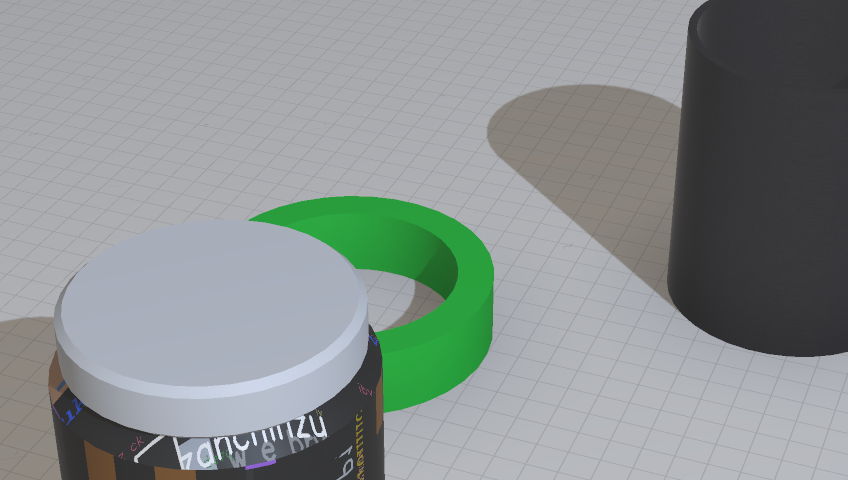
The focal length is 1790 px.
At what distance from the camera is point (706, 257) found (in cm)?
61.2

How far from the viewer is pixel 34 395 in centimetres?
59.7

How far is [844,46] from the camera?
25.01 inches

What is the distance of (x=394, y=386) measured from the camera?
1.915 feet

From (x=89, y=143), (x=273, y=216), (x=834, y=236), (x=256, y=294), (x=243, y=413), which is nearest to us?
(x=243, y=413)

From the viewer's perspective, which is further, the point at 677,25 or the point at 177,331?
the point at 677,25

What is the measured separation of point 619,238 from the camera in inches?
26.71

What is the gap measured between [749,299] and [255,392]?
9.82 inches

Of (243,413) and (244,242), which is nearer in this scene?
(243,413)

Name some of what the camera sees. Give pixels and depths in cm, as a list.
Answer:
- jar (217,360): 41.4 cm

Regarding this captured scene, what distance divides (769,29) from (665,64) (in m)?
0.166

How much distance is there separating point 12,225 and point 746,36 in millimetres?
285

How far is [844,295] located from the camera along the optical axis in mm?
602

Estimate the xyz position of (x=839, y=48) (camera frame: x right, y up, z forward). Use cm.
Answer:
(14.8, 6.8, 63.7)

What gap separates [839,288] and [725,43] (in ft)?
0.317

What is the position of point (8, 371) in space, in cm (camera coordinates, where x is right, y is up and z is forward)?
(-14.1, -4.5, 60.8)

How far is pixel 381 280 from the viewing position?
65.5cm

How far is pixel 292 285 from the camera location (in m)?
0.441
